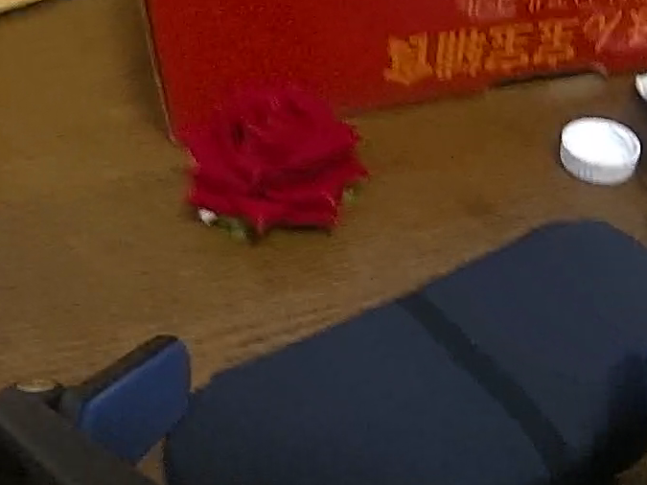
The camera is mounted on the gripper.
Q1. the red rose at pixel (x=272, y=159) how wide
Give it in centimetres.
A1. 5.3cm

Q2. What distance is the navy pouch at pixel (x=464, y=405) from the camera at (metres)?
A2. 0.141m

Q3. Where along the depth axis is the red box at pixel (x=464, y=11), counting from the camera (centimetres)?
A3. 27.3cm

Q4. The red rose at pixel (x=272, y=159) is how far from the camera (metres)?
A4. 0.222m

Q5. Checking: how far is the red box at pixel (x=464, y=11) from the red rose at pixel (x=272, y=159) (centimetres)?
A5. 10.0cm

